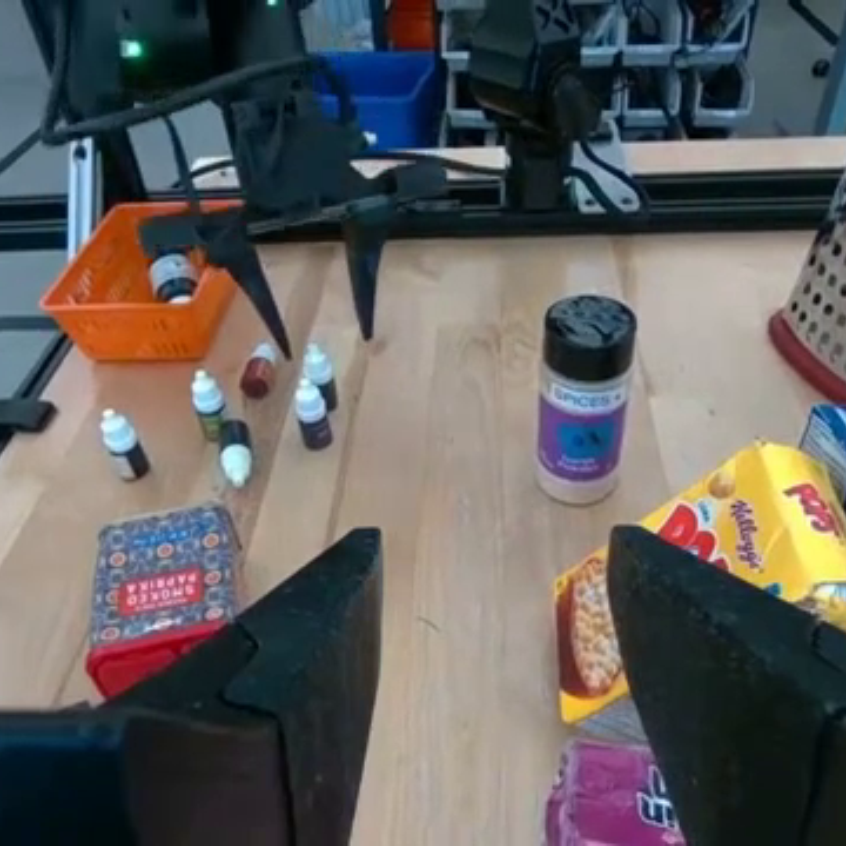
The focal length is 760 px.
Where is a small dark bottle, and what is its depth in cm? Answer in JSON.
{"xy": [313, 421], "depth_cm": 46.5}
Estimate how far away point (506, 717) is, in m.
0.342
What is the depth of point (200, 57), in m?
0.392
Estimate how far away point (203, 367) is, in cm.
55.0
